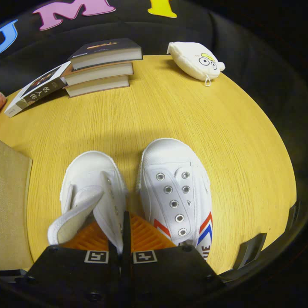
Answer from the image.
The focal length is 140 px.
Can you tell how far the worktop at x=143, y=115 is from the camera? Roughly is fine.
roughly 0.26 m

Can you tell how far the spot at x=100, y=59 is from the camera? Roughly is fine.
roughly 0.23 m

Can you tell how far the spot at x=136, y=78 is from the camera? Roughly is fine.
roughly 0.33 m

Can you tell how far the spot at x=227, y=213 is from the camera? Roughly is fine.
roughly 0.17 m

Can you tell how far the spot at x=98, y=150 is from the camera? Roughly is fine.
roughly 0.22 m

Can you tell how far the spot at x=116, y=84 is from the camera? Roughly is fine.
roughly 0.30 m

